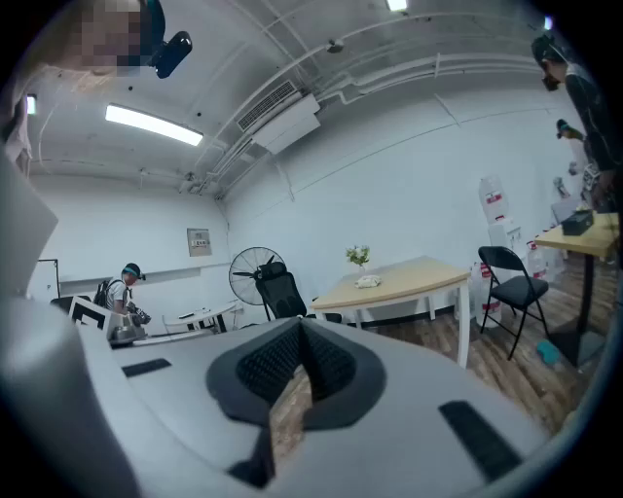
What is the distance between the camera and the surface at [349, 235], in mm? approximately 1803 millimeters
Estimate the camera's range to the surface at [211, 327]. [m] approximately 1.932 meters
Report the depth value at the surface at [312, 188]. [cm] approximately 202.7 centimeters
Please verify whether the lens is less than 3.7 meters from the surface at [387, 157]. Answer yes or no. yes
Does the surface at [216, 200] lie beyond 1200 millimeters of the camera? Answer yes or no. yes
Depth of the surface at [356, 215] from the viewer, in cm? approximately 174.8 centimeters
